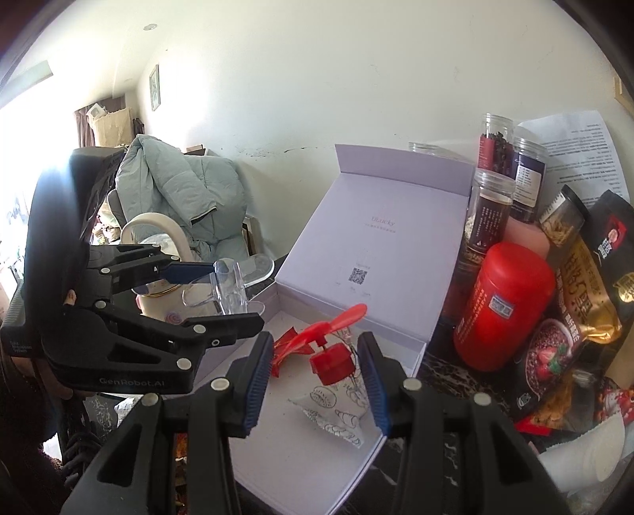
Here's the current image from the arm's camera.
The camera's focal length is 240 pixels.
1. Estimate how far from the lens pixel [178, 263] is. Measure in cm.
roughly 17.0 centimetres
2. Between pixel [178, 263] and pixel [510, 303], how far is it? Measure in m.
roughly 0.315 metres
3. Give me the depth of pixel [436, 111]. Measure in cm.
roughly 33.5 centimetres
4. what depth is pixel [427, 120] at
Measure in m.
roughly 0.356 metres
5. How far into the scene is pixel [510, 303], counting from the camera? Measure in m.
roughly 0.193 metres
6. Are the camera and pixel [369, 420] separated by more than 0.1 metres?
yep
